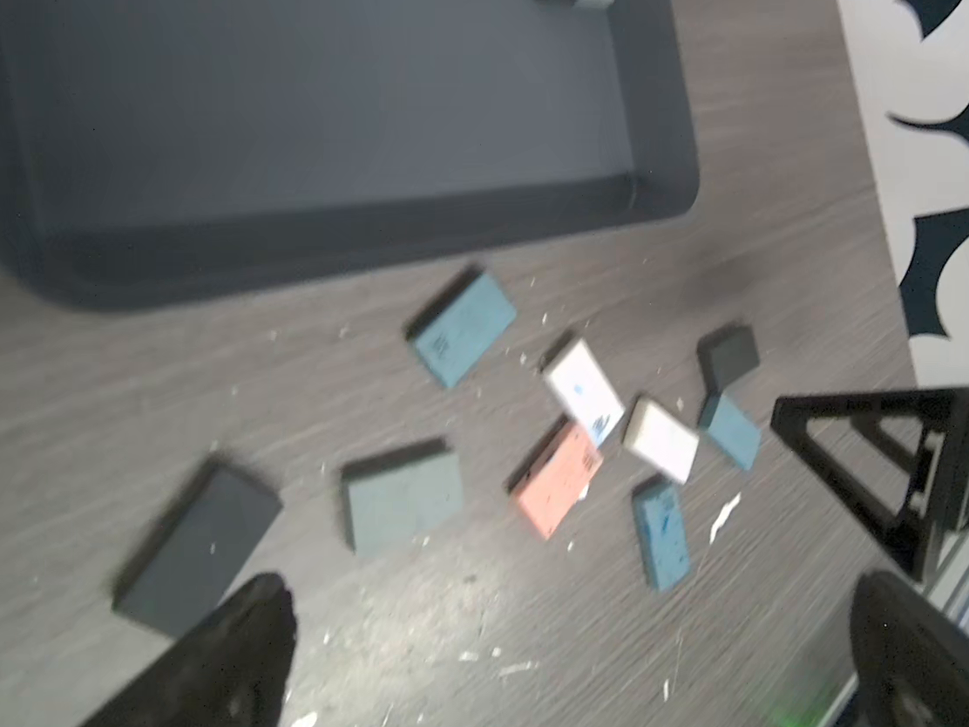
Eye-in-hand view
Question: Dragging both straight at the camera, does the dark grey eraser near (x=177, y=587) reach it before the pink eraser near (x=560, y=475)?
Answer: yes

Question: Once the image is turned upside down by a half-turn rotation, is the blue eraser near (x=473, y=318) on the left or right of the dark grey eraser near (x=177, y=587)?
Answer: left

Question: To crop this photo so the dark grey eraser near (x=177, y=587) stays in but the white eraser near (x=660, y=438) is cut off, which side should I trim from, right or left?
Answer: right

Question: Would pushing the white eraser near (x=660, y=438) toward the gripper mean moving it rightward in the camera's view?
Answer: no

